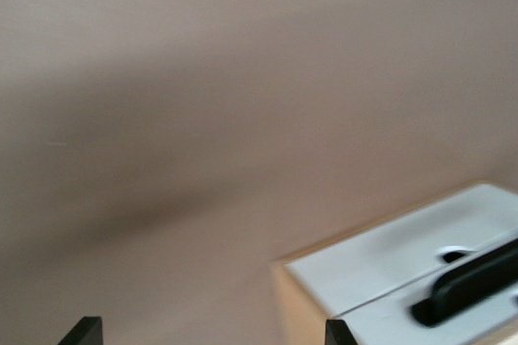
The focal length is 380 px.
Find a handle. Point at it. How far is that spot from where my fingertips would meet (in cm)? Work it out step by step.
Where the fingertips would meet: at (215, 326), depth ≈ 16.4 cm
Handle: at (489, 276), depth ≈ 35.3 cm
Forward = object depth − fingertip depth = 35.3 − 16.4 = 18.9 cm
Right of the fingertips ≈ 24.7 cm
Down from the fingertips ≈ 2.5 cm
Total distance = √(forward² + right² + down²) = √(18.9² + 24.7² + 2.5²) = 31.2 cm
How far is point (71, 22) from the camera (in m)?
0.295
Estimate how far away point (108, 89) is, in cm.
32.2
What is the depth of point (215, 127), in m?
0.369
